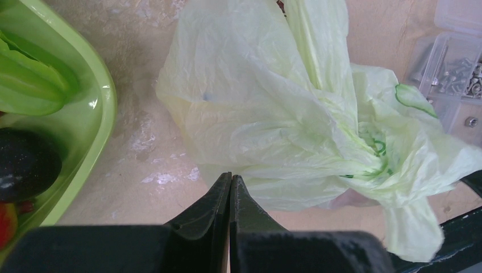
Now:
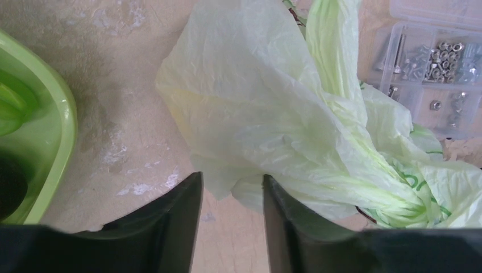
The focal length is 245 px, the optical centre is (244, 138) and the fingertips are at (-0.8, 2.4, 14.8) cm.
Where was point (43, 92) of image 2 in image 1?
[84, 76]
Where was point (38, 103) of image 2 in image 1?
[79, 86]
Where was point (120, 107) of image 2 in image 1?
[153, 97]
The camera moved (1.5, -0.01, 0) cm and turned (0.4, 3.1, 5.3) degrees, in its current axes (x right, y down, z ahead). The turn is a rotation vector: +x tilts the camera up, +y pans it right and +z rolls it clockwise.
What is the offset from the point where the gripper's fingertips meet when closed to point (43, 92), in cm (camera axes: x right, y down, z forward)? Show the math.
Match in image 1: (84, 76)
Lens distortion: small, but the point shifts too little to triangulate reliably
Estimated depth ≈ 22.5 cm
Right of the camera ≈ -18.8 cm
Down from the camera ≈ -4.3 cm
Offset = (right, down, depth) - fingertips = (-18.8, -4.3, 22.5) - (-0.8, 2.4, 14.8) = (-18.0, -6.7, 7.7) cm
Is that point where the fingertips would close? no
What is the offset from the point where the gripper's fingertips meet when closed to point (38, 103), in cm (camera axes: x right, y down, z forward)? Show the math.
Match in image 1: (79, 86)
Lens distortion: small
With the camera's turn undone = (79, 86) rotated by (-0.4, -3.1, -5.3) degrees = (55, 102)
Disparity in x = 55 - 38 = 17 px
Pixels from centre = 55 - 244 = -189 px
Depth = (focal length × move right - pixels from centre × move ahead) / disparity = (245 × 1.5 - (-189) × 0) / 17 = (367.5 - 0) / 17 = 367.5 / 17 = 21.6 cm
Right of the camera ≈ -18.4 cm
Down from the camera ≈ -3.2 cm
Offset = (right, down, depth) - fingertips = (-18.4, -3.2, 21.6) - (-0.8, 2.4, 14.8) = (-17.6, -5.6, 6.8) cm
Is that point where the fingertips would close? no
